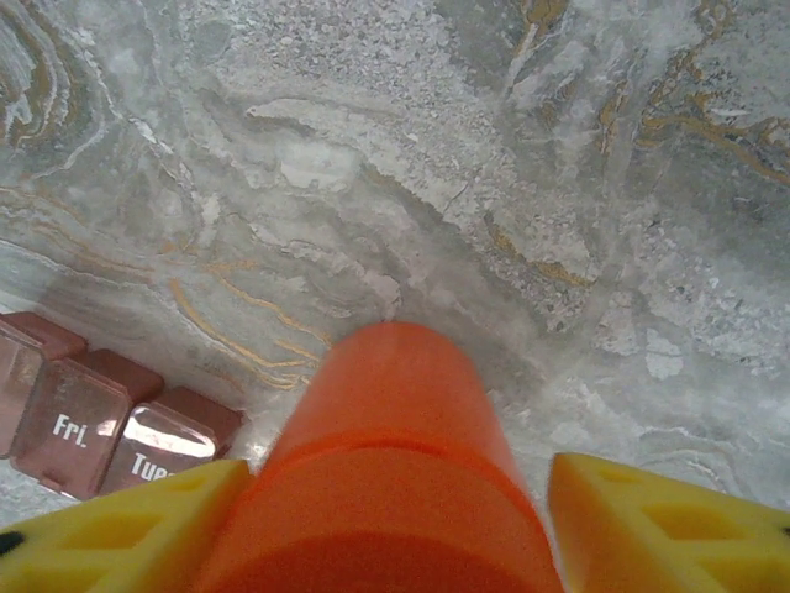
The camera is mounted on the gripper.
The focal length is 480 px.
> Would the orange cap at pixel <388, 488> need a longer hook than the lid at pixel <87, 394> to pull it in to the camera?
no
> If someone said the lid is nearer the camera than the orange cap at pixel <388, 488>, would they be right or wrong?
wrong
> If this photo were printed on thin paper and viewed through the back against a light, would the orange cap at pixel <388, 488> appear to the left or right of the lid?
left
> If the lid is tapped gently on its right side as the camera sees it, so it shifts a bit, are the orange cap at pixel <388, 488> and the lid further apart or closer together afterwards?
further apart
